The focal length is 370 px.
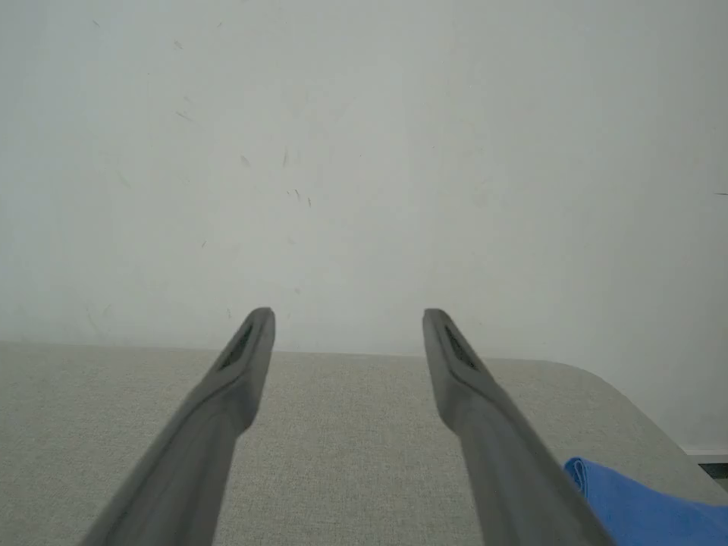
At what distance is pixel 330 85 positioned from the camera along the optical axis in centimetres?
52.2

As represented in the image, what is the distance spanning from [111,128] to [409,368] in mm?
562

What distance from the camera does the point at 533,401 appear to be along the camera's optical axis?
0.428 meters

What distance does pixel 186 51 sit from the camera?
0.510 metres

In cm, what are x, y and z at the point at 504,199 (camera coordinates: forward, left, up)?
(57.5, -21.4, 11.2)

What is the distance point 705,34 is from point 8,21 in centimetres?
98.3

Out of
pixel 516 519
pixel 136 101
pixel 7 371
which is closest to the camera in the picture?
pixel 516 519

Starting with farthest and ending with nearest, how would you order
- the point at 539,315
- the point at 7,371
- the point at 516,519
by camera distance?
the point at 539,315 > the point at 7,371 > the point at 516,519

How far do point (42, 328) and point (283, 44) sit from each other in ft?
2.231

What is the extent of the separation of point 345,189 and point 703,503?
1.717 ft

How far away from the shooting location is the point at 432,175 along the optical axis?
22.20 inches

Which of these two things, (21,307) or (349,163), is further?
(21,307)

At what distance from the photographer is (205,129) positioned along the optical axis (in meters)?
0.545

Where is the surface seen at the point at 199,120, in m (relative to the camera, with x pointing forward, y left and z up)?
(0.541, 0.243, 0.226)

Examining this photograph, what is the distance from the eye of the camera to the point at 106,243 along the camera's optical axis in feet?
2.009

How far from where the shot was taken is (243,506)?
274 mm

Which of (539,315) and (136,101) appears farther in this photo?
(539,315)

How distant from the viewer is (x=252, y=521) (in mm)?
264

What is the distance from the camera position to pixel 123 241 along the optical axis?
2.003 ft

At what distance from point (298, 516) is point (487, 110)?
0.534m

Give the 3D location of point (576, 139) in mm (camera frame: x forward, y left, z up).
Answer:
(543, -307, 192)

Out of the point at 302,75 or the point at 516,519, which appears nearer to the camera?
the point at 516,519

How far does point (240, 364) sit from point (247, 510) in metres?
0.249
